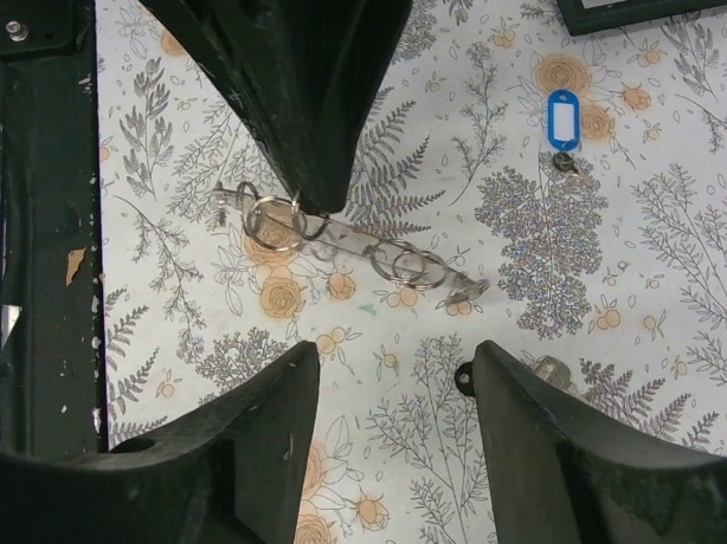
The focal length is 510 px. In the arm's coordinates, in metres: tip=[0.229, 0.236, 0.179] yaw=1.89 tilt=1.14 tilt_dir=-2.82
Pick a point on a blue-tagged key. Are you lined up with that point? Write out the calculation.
Blue-tagged key: pixel (561, 103)
Spot straight below the gripper: (396, 392)
Error right in the image ~ 0.118 m
Error up in the image ~ 0.202 m
Image right, in the arm's axes = (cos(yaw), sin(yaw)) = (cos(1.89), sin(1.89)) = (-0.314, 0.949)
Image up, in the arm's axes = (-sin(yaw), cos(yaw)) = (-0.949, -0.314)
Move = error right * image right + error up * image up = 0.118 * (-0.314, 0.949) + 0.202 * (-0.949, -0.314) = (-0.229, 0.049) m
New position = tip + move = (0.229, 0.236) + (-0.229, 0.049) = (0.000, 0.285) m
Length of the move = sqrt((-0.229)**2 + 0.049**2) = 0.234 m
Lined up (within 0.02 m)? 0.234 >= 0.02, so no
